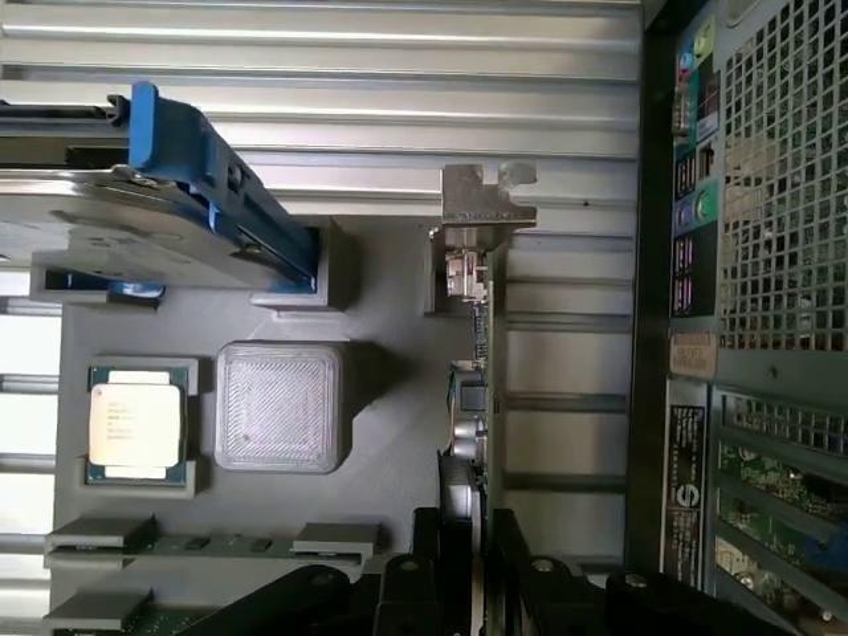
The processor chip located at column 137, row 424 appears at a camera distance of 239 millimetres.
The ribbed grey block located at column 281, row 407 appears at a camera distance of 112 millimetres.
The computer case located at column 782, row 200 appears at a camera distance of 165 millimetres.
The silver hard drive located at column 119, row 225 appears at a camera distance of 134 millimetres.
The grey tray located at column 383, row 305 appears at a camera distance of 255 millimetres.
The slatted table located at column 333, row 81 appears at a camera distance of 266 millimetres.
